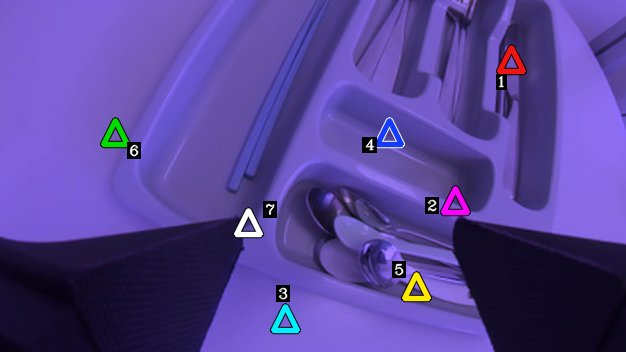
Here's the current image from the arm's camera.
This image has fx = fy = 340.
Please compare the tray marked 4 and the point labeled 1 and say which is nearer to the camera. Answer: The tray marked 4 is closest.
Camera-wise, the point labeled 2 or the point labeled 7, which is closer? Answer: The closer one is the point labeled 7.
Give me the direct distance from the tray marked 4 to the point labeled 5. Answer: ~10.6 cm
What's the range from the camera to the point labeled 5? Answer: Roughly 21.5 cm.
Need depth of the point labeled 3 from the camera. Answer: Around 19.9 cm.
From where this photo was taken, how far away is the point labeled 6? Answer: Close to 20.0 cm.
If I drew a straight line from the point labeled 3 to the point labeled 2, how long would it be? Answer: Roughly 14.1 cm in a straight line.
